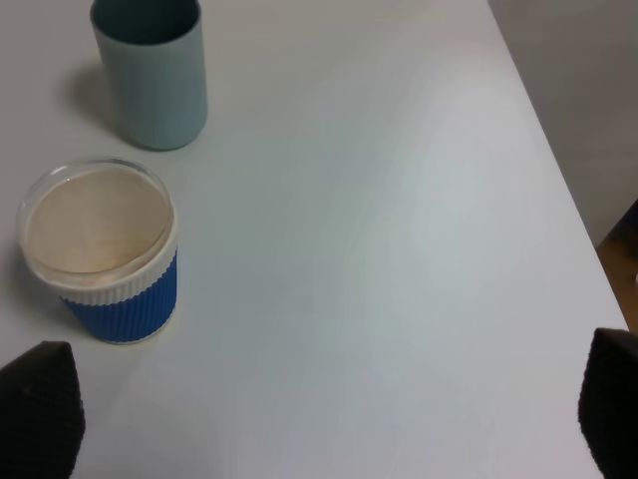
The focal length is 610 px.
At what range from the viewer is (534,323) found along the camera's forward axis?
39.9 centimetres

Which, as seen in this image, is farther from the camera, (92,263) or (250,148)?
(250,148)

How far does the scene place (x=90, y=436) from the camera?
1.055 feet

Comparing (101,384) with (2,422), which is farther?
(101,384)

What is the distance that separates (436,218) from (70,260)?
25.2cm

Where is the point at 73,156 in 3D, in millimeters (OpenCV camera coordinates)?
(-177, -60, 437)

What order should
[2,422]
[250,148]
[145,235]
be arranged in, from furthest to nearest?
1. [250,148]
2. [145,235]
3. [2,422]

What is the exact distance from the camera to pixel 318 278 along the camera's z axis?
1.310ft

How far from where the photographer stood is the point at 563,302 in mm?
413

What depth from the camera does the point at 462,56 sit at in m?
0.571

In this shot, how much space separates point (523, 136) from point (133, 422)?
0.376 meters

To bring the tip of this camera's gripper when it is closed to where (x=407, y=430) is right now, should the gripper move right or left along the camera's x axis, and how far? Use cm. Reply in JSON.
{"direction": "right", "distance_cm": 4.6}

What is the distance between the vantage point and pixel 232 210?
1.395 feet

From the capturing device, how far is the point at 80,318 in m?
0.325

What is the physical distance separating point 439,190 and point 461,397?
0.166m

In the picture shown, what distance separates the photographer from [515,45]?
2.542 ft

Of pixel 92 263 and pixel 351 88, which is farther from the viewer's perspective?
pixel 351 88

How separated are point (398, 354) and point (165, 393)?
0.454 ft

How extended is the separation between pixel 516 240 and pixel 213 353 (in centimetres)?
23.1

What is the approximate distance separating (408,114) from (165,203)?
0.873ft

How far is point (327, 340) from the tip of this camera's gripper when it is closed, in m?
0.255

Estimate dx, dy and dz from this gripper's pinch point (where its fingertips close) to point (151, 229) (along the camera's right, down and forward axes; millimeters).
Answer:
(-92, -36, 200)

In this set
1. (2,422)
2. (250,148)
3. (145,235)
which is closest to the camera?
(2,422)

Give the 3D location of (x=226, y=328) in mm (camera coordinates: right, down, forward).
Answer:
(-57, 54, 369)

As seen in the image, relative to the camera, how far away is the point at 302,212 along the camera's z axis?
0.432 meters

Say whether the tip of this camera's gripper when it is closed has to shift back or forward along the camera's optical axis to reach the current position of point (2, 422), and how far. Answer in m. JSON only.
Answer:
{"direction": "back", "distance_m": 0.030}

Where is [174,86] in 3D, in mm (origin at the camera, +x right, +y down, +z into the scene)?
(-95, -100, 398)
